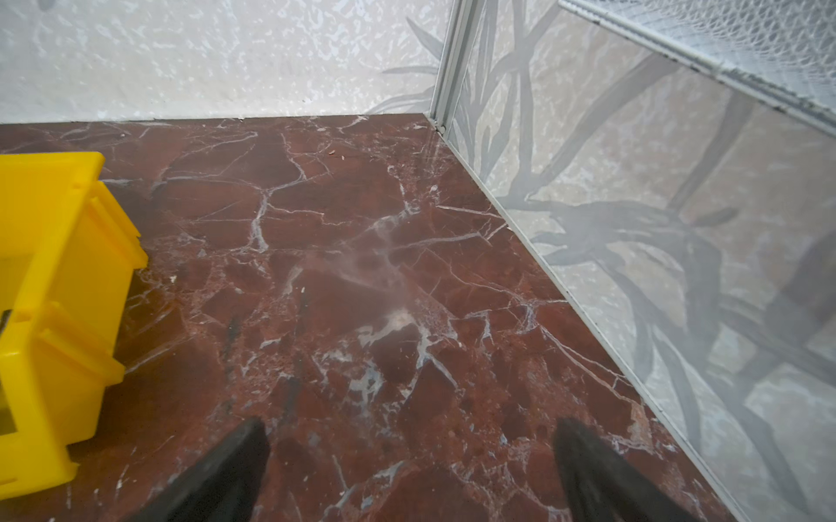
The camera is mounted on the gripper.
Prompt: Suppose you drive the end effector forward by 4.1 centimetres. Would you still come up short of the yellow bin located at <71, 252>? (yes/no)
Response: Yes.

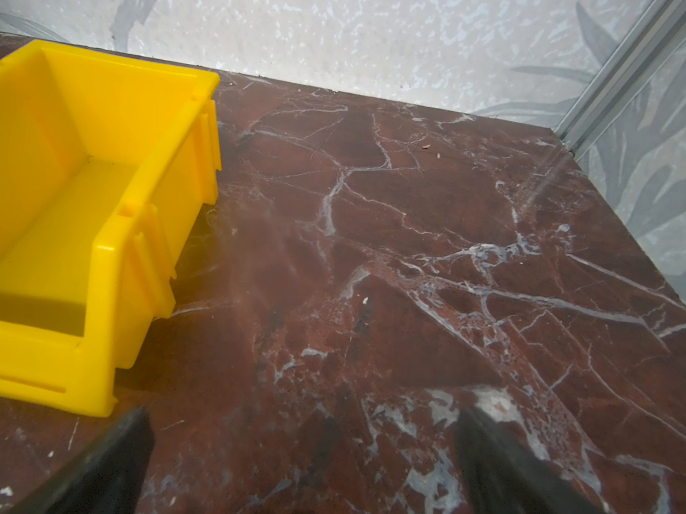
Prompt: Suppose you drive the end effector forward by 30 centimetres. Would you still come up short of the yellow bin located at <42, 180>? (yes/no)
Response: No.

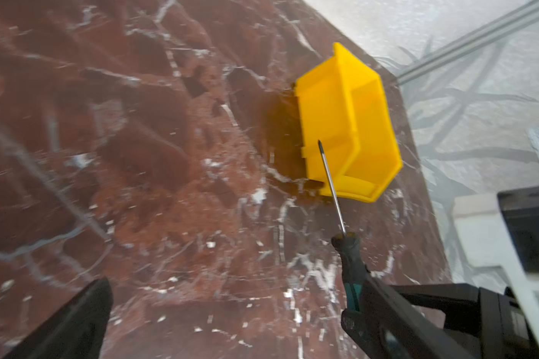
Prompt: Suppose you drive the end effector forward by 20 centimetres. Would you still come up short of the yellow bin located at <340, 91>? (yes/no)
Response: Yes.

